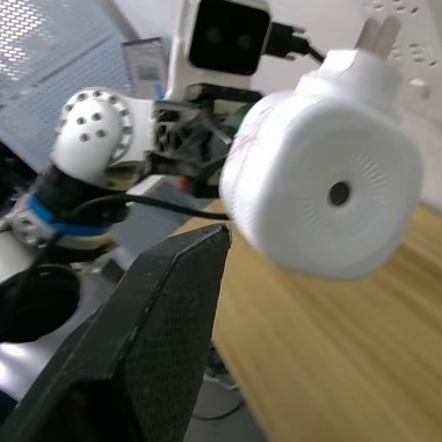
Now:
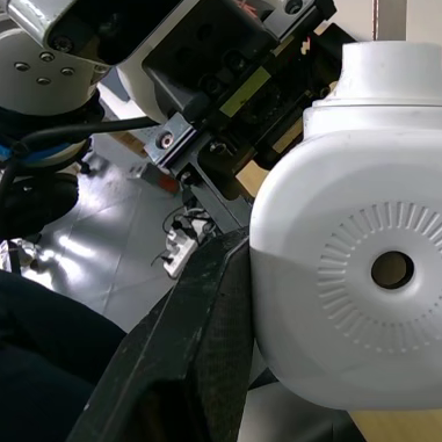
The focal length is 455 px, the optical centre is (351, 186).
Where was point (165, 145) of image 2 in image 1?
moved
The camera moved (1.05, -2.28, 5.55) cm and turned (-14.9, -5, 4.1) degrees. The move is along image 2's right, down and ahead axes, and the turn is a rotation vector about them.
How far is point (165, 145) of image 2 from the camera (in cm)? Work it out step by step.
Match in image 1: it moved, so can't triangulate
Depth ≈ 14.4 cm
